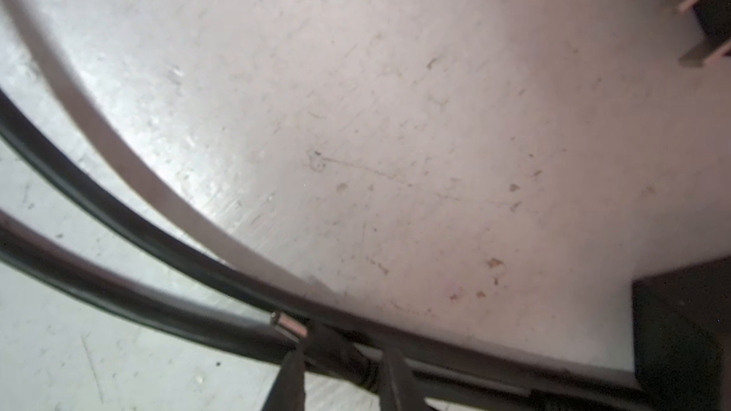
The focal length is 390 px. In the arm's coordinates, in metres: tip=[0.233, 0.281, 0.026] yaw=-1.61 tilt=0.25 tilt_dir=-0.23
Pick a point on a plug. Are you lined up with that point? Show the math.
Plug: at (332, 346)
Where the gripper would land: (330, 342)
Gap right in the picture ≈ 0.000 m
Gap up in the picture ≈ -0.001 m
Picture right, in the arm's axes = (cos(yaw), sin(yaw)) = (cos(-1.61), sin(-1.61)) = (-0.039, -0.999)
Picture up, in the arm's axes = (-sin(yaw), cos(yaw)) = (0.999, -0.039)
Move = gap right · picture right + gap up · picture up = 0.000 · (-0.039, -0.999) + (-0.001) · (0.999, -0.039) = (-0.001, 0.000) m
Goal = tip + move = (0.233, 0.281) + (-0.001, 0.000) = (0.232, 0.281) m
Distance to move = √((-0.001)² + 0.000²) = 0.001 m
Lined up (within 0.02 m)? 0.001 < 0.02, so yes
